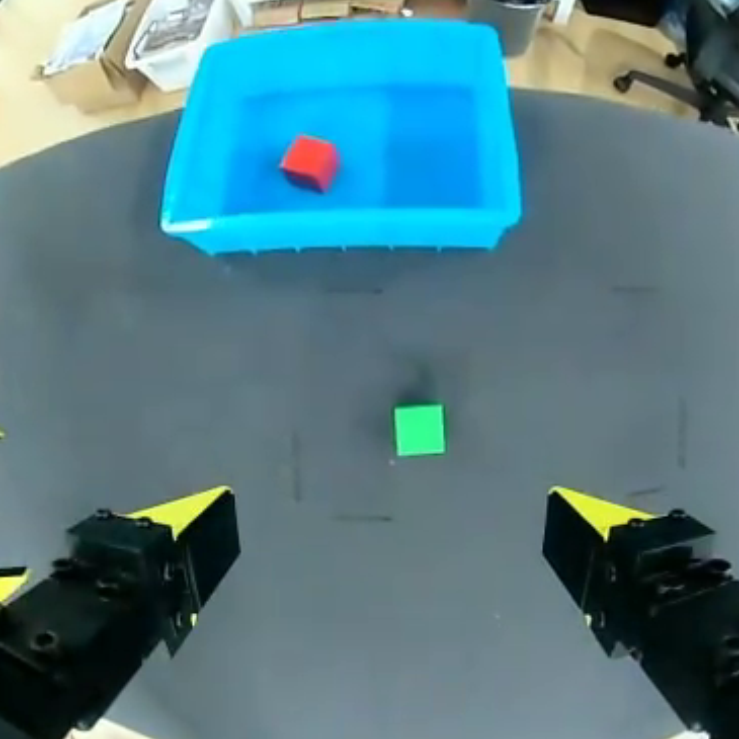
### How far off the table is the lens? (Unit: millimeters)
290

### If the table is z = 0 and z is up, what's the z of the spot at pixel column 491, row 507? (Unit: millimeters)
0

